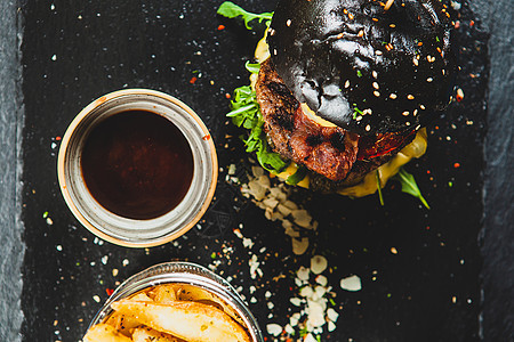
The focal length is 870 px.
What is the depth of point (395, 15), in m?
0.400
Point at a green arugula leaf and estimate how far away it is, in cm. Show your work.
Pixel: (410, 185)
Endpoints: (399, 171), (428, 208)
Size in the image = √((428 - 399)² + (208 - 171)²) = 47 px
True size ≈ 2.6 cm
Distance = focal length × true size / size in the image = 870 × 2.6 / 47 = 48.1 cm
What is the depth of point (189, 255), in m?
0.479
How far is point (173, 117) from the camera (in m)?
0.450
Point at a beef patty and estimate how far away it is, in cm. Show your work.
Pixel: (319, 138)
Endpoints: (257, 99), (376, 168)
Size in the image = √((376 - 257)² + (168 - 99)²) = 138 px
True size ≈ 6.8 cm
Distance = focal length × true size / size in the image = 870 × 6.8 / 138 = 42.9 cm
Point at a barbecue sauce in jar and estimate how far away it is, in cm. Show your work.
Pixel: (137, 164)
Endpoints: (87, 137), (186, 192)
Size in the image = √((186 - 87)² + (192 - 137)²) = 113 px
True size ≈ 6.0 cm
Distance = focal length × true size / size in the image = 870 × 6.0 / 113 = 46.2 cm
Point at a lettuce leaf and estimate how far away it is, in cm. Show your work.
Pixel: (255, 128)
Endpoints: (235, 89), (275, 172)
Size in the image = √((275 - 235)² + (172 - 89)²) = 92 px
True size ≈ 4.9 cm
Distance = focal length × true size / size in the image = 870 × 4.9 / 92 = 46.3 cm
